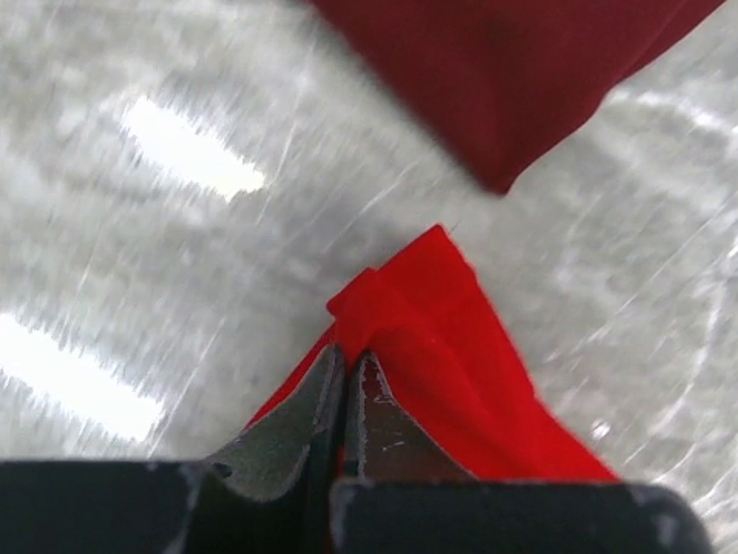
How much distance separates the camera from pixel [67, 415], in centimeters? approx. 18.8 centimeters
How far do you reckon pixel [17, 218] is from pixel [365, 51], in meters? approx. 0.115 meters
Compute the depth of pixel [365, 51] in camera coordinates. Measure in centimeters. approx. 17.8 centimeters
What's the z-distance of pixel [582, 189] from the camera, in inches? approx. 8.4 inches
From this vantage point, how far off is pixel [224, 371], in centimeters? approx. 19.6 centimeters
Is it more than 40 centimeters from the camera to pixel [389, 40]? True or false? false
